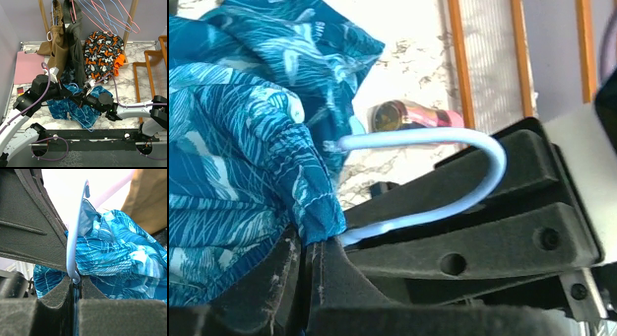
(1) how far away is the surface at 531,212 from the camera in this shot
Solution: 6.1 inches
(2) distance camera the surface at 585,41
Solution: 20.3 inches
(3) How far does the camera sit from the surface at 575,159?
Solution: 6.6 inches
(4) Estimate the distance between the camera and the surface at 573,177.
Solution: 6.5 inches
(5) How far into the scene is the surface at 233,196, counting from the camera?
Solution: 6.1 inches
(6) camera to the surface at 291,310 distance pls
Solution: 2.8 inches
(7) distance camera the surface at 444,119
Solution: 20.4 inches
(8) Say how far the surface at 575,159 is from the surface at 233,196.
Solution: 5.1 inches
